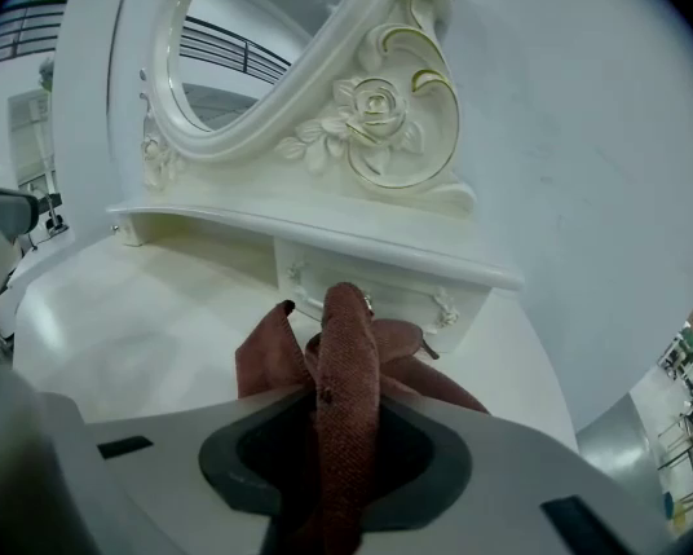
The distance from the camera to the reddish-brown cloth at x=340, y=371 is 0.078 meters.
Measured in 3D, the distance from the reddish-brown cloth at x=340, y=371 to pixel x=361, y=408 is 0.018 meters.
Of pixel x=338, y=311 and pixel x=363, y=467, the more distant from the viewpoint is pixel x=338, y=311.
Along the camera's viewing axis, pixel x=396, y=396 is 0.080 meters out.
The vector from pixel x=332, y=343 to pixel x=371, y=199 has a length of 0.136 meters.
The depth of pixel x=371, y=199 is 0.172 meters.
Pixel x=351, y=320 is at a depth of 0.093 meters.
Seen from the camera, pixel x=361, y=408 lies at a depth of 0.071 meters.
